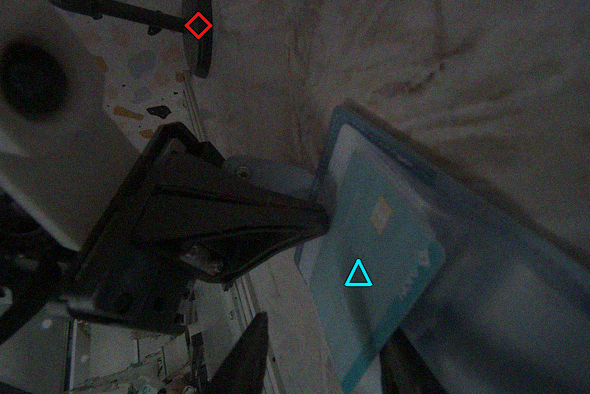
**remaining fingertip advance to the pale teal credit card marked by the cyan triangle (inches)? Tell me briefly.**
0.3 inches in the pointing direction.

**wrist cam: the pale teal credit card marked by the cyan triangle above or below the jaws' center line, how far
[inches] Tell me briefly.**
That's 0.7 inches up, gripper frame.

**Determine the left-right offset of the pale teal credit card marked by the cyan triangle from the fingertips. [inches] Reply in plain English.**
0.5 inches right to line up with the pale teal credit card marked by the cyan triangle.

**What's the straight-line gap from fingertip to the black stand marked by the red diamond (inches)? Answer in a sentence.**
The black stand marked by the red diamond is 13.3 inches away.

